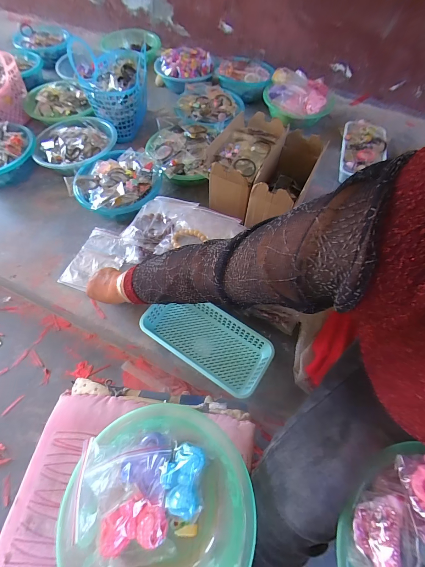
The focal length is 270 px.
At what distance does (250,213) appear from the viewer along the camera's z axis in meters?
0.653

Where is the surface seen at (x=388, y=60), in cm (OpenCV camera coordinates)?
(61.4, -77.7, 92.6)

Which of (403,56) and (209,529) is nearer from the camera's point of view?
(209,529)

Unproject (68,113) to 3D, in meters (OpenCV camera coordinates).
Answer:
(-0.482, -0.567, 0.887)

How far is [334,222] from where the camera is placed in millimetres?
210

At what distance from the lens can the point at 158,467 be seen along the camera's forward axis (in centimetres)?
36.9

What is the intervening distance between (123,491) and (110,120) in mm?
937

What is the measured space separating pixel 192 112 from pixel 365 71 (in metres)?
0.682

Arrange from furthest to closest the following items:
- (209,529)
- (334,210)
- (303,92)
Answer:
(303,92)
(209,529)
(334,210)

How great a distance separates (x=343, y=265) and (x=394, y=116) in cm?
117.9

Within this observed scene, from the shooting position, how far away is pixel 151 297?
1.525 ft

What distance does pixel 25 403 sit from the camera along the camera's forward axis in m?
0.683

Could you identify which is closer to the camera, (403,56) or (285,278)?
(285,278)

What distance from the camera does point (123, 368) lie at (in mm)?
728

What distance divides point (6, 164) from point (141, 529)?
34.92 inches

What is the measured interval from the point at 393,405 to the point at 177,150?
29.51 inches

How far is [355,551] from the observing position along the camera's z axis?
29.3 centimetres

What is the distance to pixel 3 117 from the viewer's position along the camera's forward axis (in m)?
0.847

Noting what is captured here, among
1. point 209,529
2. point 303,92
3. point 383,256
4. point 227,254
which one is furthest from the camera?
point 303,92

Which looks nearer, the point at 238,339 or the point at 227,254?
the point at 227,254

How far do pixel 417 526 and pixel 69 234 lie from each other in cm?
85.0

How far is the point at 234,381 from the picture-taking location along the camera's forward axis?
54.4 cm

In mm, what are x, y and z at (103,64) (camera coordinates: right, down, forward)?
(-378, -758, 917)
